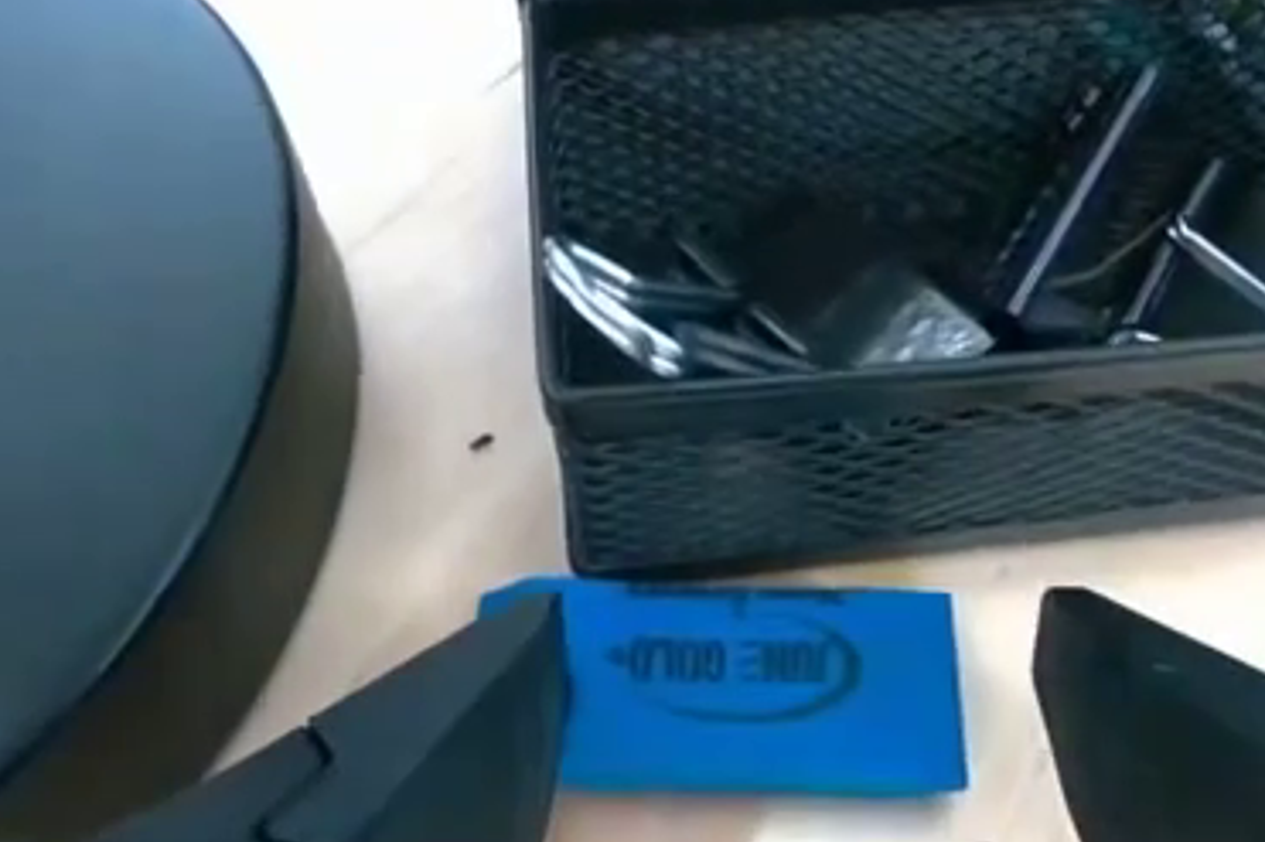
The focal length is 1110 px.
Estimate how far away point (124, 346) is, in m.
0.098
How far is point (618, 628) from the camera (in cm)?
10.9
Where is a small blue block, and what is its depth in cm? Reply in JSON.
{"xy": [748, 686], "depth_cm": 10.6}
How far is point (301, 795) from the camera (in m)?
0.065
